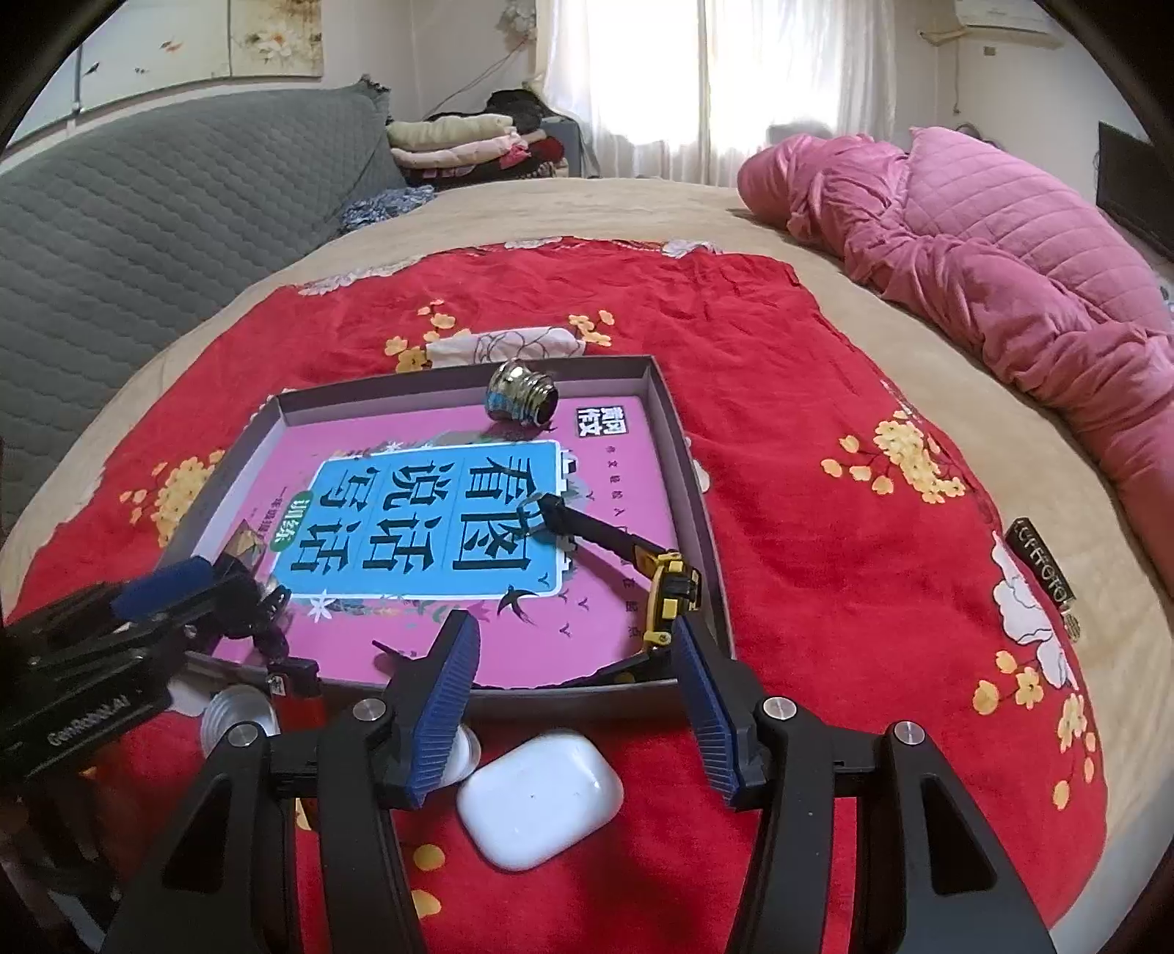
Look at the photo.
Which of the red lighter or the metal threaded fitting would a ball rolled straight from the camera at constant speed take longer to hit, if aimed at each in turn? the metal threaded fitting
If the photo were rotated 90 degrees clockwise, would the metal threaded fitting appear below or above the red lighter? below
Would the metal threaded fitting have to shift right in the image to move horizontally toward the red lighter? no
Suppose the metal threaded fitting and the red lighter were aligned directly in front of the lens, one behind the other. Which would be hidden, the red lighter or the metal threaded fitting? the metal threaded fitting
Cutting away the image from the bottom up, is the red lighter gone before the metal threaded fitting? yes
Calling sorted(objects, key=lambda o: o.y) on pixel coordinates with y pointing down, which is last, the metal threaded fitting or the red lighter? the red lighter
